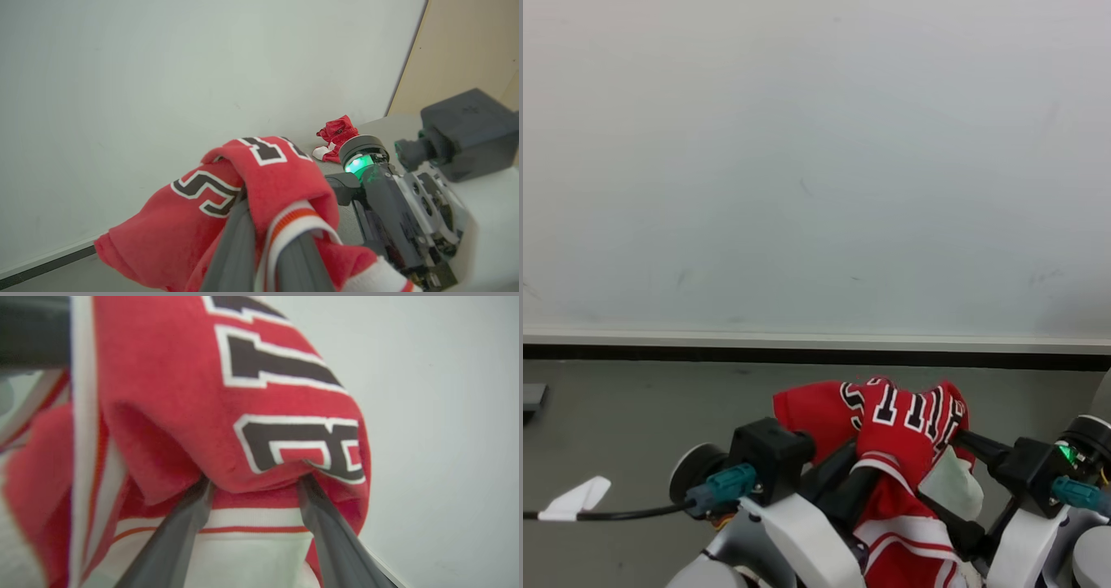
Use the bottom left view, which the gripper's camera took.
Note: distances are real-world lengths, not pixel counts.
From point (441, 424) to point (435, 441) it is 2.9 cm.
The distance between the lens and point (435, 441) is 31.4 cm.
Point (441, 424) sits 30.3 cm from the camera.
